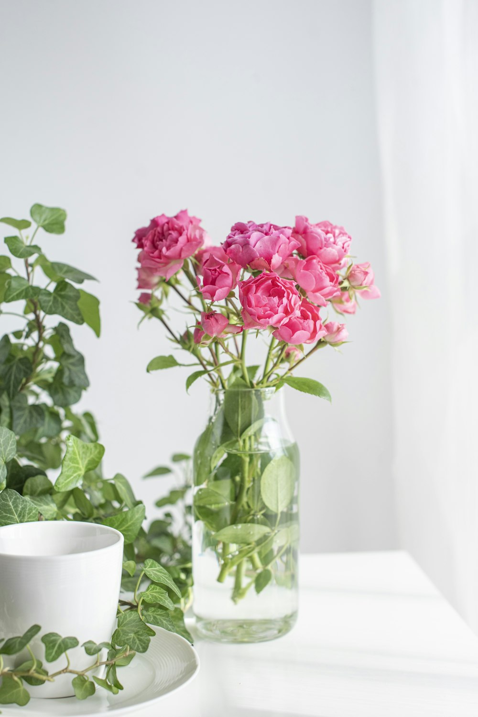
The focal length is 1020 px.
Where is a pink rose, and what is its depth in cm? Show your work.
Pixel: (260, 244)
Opposite edges: (223, 244), (298, 246)
Apparent size = √((298 − 223)² + (246 − 244)²) = 75 px
Physical size ≈ 4.6 cm
Depth = focal length × physical size ÷ apparent size = 1020 × 4.6 ÷ 75 = 62.6 cm
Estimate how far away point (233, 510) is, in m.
0.684
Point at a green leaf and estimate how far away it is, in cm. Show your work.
Pixel: (78, 462)
Opposite edges: (58, 490), (91, 443)
Apparent size = √((91 − 58)² + (490 − 443)²) = 57 px
Physical size ≈ 3.8 cm
Depth = focal length × physical size ÷ apparent size = 1020 × 3.8 ÷ 57 = 68.0 cm
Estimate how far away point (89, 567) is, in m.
0.560
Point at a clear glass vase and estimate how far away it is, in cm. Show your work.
Pixel: (246, 519)
Opposite edges: (244, 642), (248, 390)
Apparent size = √((248 − 244)² + (642 − 390)²) = 252 px
Physical size ≈ 17.1 cm
Depth = focal length × physical size ÷ apparent size = 1020 × 17.1 ÷ 252 = 69.2 cm
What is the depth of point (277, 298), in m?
0.610
